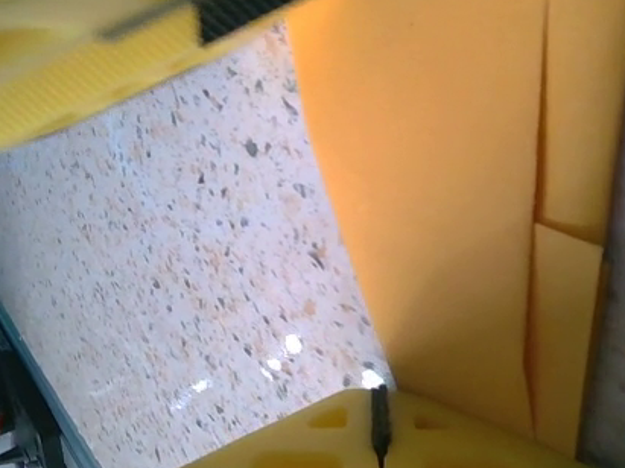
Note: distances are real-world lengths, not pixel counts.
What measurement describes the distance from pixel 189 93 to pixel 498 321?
0.082m

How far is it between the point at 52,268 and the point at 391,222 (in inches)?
8.44

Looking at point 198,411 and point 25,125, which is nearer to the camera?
point 25,125

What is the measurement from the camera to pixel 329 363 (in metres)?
0.108

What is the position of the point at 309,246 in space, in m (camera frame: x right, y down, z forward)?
(0.000, 0.002, 0.103)

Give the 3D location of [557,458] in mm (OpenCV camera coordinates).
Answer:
(28, 26, 67)

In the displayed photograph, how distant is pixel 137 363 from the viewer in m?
0.200

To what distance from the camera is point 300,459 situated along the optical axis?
0.234 ft

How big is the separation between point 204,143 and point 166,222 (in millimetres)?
34

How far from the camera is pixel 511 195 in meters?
0.064

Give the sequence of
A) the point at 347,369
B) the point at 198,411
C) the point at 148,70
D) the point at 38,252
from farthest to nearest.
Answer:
1. the point at 38,252
2. the point at 198,411
3. the point at 347,369
4. the point at 148,70

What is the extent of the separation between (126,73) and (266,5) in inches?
0.82

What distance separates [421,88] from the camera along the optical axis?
0.226ft

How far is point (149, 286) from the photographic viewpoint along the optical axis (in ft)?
0.562

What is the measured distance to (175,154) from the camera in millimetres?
136

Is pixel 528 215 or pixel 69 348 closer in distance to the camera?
pixel 528 215

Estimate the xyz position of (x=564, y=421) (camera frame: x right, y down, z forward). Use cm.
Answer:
(2.9, 2.2, 6.7)

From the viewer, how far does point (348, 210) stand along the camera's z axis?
87 mm

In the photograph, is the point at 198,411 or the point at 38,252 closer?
the point at 198,411

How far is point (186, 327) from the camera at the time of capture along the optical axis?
0.520 feet

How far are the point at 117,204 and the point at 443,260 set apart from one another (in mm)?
125

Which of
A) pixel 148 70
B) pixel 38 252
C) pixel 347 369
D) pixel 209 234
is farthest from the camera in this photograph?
pixel 38 252
